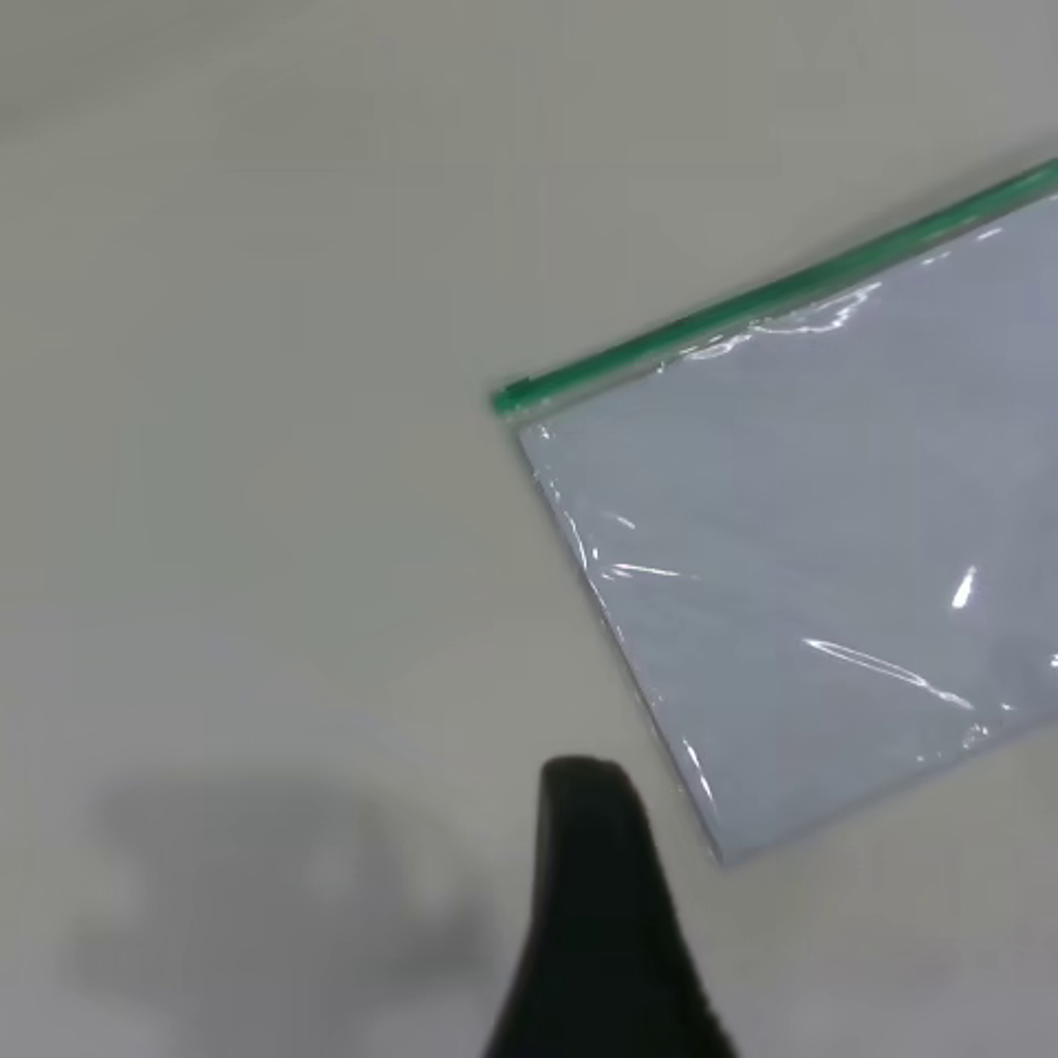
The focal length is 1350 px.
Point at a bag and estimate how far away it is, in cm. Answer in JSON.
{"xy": [814, 574], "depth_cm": 61.9}
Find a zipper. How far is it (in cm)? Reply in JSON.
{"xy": [746, 307], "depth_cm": 64.1}
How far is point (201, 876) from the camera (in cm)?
59.3
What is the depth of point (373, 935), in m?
0.590
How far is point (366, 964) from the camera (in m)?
0.587
